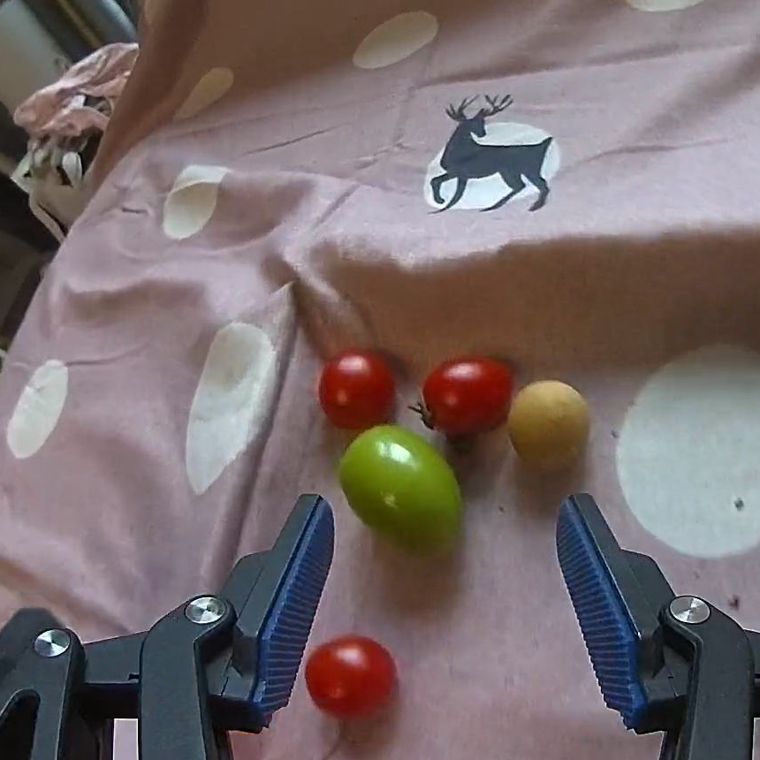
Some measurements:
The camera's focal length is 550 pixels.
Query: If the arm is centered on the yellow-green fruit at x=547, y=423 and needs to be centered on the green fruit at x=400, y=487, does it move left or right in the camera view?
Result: left
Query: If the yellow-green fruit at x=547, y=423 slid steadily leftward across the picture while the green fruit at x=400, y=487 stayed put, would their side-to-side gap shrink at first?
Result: yes
